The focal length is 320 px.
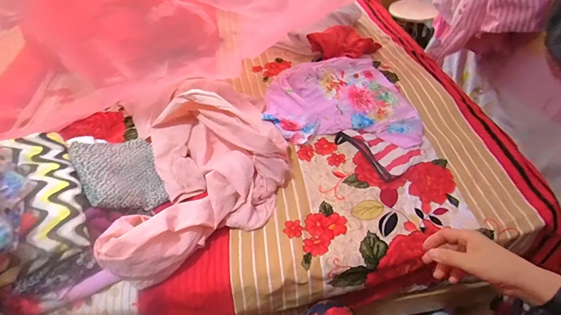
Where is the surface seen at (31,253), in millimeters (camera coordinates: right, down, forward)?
(-400, 155, 512)

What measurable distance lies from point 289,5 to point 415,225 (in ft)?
2.975

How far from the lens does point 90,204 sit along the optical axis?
0.606m

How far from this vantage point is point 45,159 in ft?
2.100

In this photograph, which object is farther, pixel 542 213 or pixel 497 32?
pixel 497 32

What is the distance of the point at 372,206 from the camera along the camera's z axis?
0.655m

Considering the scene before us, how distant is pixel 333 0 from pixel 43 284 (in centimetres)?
108.3

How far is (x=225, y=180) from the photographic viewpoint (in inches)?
25.23

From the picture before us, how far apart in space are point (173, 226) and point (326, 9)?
2.855ft

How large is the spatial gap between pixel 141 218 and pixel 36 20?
1026 mm

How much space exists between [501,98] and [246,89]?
0.912 meters

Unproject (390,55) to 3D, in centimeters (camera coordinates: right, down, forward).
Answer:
(34.9, -32.4, 101.2)

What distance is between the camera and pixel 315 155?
777 mm

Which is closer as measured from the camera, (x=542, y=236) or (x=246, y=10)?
(x=542, y=236)

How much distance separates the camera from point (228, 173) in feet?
2.143

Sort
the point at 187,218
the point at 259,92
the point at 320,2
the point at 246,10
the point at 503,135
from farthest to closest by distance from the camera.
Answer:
1. the point at 246,10
2. the point at 320,2
3. the point at 259,92
4. the point at 503,135
5. the point at 187,218

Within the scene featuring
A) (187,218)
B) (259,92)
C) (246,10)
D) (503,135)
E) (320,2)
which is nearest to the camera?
(187,218)

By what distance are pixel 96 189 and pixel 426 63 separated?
95.9 centimetres

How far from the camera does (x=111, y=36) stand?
1.106 meters

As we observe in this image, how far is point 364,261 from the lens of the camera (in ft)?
1.943

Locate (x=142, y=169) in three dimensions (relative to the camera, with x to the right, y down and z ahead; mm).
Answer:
(-311, 28, 719)

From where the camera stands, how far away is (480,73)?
4.021ft

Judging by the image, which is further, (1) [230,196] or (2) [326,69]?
(2) [326,69]
